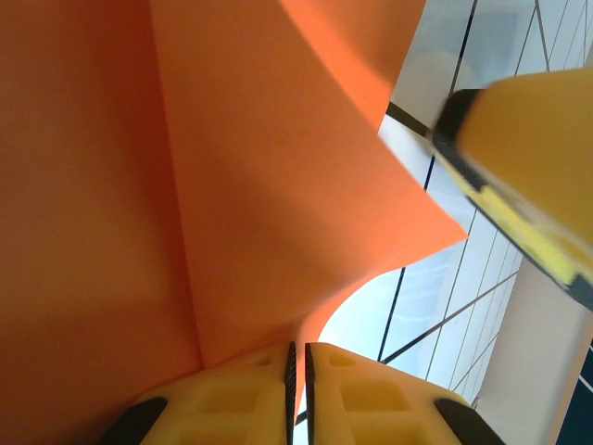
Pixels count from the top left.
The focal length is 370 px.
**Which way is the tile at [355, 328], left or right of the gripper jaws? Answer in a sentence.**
The tile at [355, 328] lies to the gripper's right.

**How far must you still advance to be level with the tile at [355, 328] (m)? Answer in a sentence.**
Looking down the gripper's axis, the fingertips are behind the tile at [355, 328] by 0.034 m.

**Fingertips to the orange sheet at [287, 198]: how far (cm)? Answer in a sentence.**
Measured at the fingertips, my distance to the orange sheet at [287, 198] is 4.2 cm.

